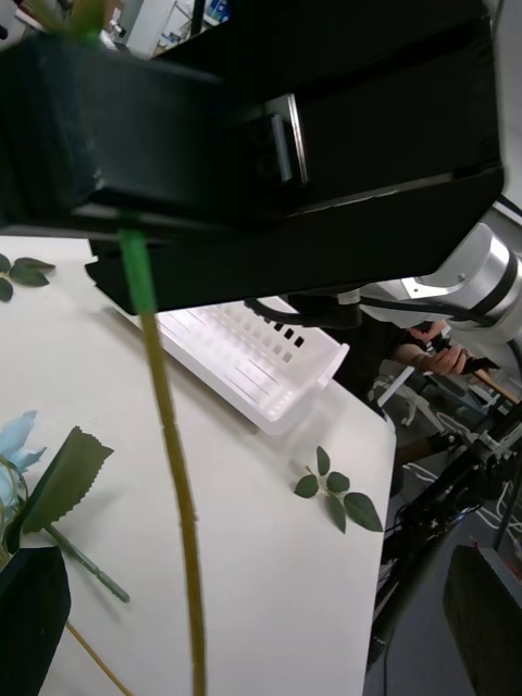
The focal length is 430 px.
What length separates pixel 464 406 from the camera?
391.3 cm

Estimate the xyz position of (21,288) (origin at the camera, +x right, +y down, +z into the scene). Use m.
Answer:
(-0.321, -0.081, 0.572)

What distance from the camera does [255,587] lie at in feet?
1.310

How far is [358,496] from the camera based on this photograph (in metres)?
0.600

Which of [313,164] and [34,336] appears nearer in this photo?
[313,164]

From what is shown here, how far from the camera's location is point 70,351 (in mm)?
526

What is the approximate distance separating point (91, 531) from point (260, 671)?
0.582ft

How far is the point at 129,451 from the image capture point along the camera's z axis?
45.0 centimetres

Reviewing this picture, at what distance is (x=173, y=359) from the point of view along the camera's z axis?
25.43 inches

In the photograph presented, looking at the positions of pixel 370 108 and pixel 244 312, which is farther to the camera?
pixel 244 312

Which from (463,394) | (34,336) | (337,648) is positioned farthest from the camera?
(463,394)

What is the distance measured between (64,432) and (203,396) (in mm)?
222

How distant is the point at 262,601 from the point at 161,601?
4.01 inches

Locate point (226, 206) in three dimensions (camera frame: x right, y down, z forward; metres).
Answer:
(-0.007, -0.032, 0.096)

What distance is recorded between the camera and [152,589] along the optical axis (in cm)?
34.3

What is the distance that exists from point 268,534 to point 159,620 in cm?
16.3

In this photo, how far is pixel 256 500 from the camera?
0.497 meters
